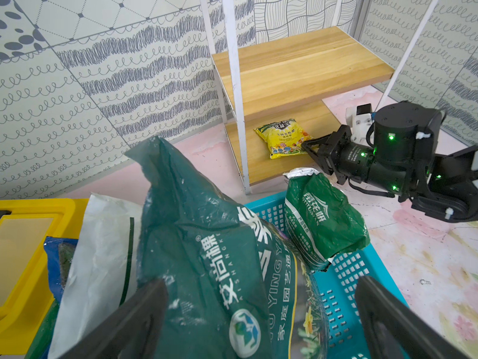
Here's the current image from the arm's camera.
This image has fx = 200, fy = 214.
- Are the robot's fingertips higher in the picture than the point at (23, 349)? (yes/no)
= Yes.
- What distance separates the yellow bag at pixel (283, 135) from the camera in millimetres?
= 498
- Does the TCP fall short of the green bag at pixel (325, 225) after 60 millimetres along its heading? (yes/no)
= Yes.
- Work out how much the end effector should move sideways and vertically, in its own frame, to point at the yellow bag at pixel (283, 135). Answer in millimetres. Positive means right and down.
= +56, +54
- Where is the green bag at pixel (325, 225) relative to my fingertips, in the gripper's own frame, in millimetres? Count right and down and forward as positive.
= +77, +70, +127
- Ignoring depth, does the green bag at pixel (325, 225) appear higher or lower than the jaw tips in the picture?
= Higher.
